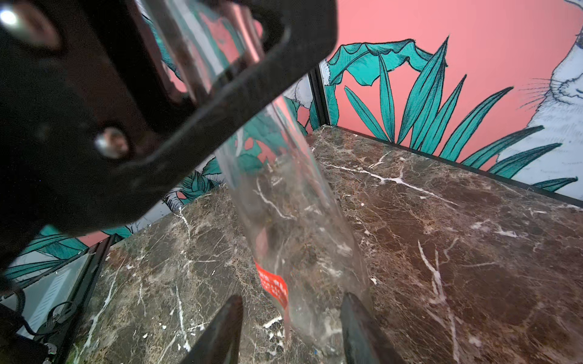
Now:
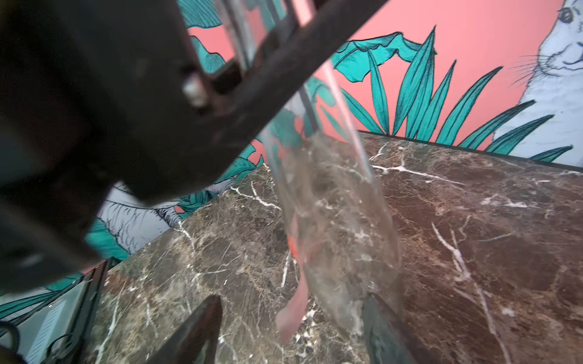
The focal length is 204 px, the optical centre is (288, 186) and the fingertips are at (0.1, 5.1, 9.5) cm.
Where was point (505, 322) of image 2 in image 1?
[470, 351]
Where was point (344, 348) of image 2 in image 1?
[311, 353]
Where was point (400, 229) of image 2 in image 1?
[386, 242]
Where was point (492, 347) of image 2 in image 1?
out of view
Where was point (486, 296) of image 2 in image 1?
[457, 322]
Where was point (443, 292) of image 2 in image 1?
[415, 312]
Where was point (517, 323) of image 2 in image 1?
[481, 353]
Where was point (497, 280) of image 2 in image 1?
[471, 308]
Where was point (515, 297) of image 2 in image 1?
[485, 327]
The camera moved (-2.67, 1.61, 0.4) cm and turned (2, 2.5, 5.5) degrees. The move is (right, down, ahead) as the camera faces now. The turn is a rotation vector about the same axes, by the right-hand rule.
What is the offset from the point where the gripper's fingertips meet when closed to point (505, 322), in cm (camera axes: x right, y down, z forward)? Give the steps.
Same point in image 1: (470, 351)
Lens distortion: small
Without the rotation = (470, 351) rotated by (-2, -2.5, -5.5) degrees = (474, 339)
Shift in x = 474 - 505 = -31 px
Pixels from centre = 474 - 288 = 186 px
Depth = (focal length · move right - pixels from centre · move ahead) / shift = (204 · (-2.67) - 186 · 0.4) / (-31) = (-544.68 - 74.4) / (-31) = -619.08 / (-31) = 20.0 cm
Right of the camera ≈ 21.4 cm
Down from the camera ≈ 12.4 cm
From the fingertips = (right, down, depth) - fingertips = (21.4, 12.4, 20.0) - (0.1, 5.1, 9.5) = (21.3, 7.3, 10.5) cm
Between the fingers? no
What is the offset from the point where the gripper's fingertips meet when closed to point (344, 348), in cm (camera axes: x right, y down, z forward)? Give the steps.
Same point in image 1: (311, 353)
Lens distortion: small
Without the rotation = (311, 353) rotated by (-2, -2.5, -5.5) degrees = (319, 362)
Shift in x = 319 - 344 = -25 px
Pixels from centre = 319 - 288 = 31 px
Depth = (focal length · move right - pixels from centre · move ahead) / shift = (204 · (-2.67) - 31 · 0.4) / (-25) = (-544.68 - 12.4) / (-25) = -557.08 / (-25) = 22.3 cm
Right of the camera ≈ 6.1 cm
Down from the camera ≈ 16.5 cm
From the fingertips = (right, down, depth) - fingertips = (6.1, 16.5, 22.3) - (0.1, 5.1, 9.5) = (6.0, 11.4, 12.8) cm
Between the fingers? no
